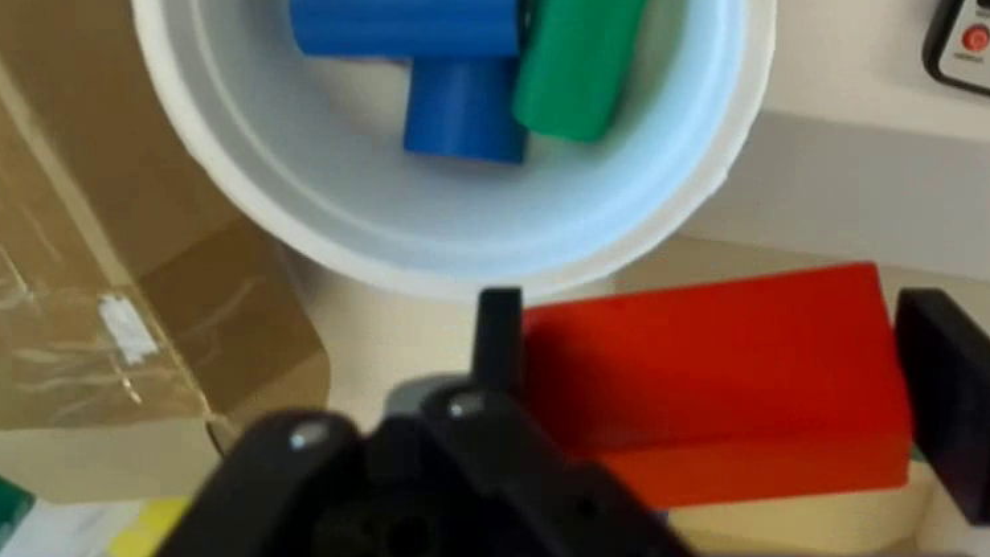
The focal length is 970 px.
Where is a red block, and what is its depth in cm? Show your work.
Pixel: (716, 386)
Edges: (701, 286), (730, 501)
Apparent span = √((730 - 701)² + (501 - 286)²) = 217 px
Real span ≈ 3.4 cm
Depth = focal length × real span / apparent span = 970 × 3.4 / 217 = 15.2 cm
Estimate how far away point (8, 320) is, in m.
0.29
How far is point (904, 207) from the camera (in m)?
0.30
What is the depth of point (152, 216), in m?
0.27
